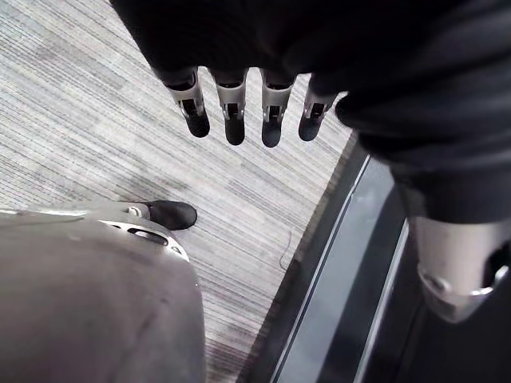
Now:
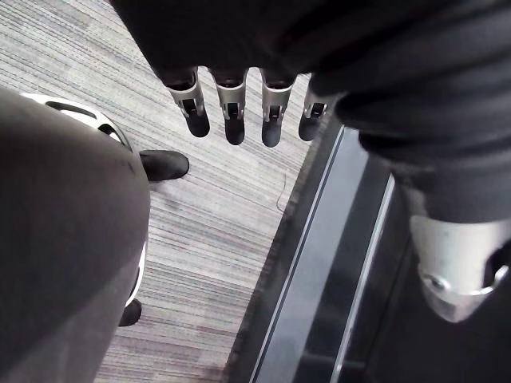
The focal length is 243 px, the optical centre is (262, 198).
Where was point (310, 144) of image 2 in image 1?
[317, 202]
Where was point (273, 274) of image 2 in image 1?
[270, 338]
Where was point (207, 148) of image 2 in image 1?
[216, 201]
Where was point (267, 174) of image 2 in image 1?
[273, 230]
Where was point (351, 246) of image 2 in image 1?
[355, 317]
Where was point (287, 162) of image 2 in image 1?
[293, 219]
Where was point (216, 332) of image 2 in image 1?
out of view
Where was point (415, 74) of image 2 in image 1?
on the gripper
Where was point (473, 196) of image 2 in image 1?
on the gripper
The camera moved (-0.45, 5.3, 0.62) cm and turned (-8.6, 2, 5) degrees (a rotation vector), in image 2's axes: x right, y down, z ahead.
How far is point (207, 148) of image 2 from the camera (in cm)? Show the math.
Same point in image 1: (216, 201)
Lens distortion: small
With the camera's turn undone = (216, 201) rotated by (8.6, -2, -5) degrees = (206, 169)
Parallax in y = 169 - 148 = 21 px
Pixels from centre = 169 - 198 = -29 px
Depth = (focal length * move down - pixels from centre * move ahead) / parallax = (243 * 5.3 - (-29) * 0.62) / 21 = (1287.9 - (-17.98)) / 21 = 1305.88 / 21 = 62.2 cm
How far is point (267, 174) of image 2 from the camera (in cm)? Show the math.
Same point in image 1: (273, 230)
Lens distortion: small
With the camera's turn undone = (273, 230) rotated by (8.6, -2, -5) degrees = (266, 193)
Parallax in y = 193 - 174 = 19 px
Pixels from centre = 193 - 198 = -5 px
Depth = (focal length * move down - pixels from centre * move ahead) / parallax = (243 * 5.3 - (-5) * 0.62) / 19 = (1287.9 - (-3.1)) / 19 = 1291 / 19 = 67.9 cm
